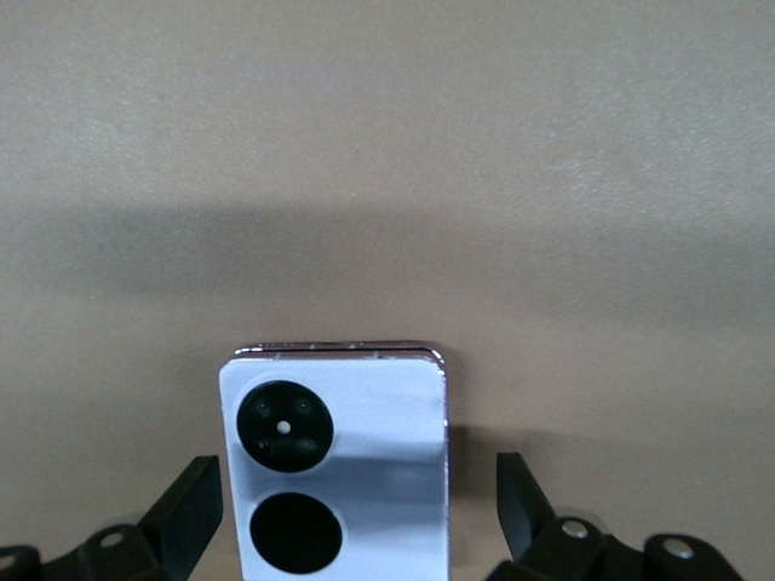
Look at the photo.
The horizontal and vertical correction to target the phone is one centimetre left and two centimetres up.
Seen from the camera, the phone lies at a depth of fifteen centimetres.
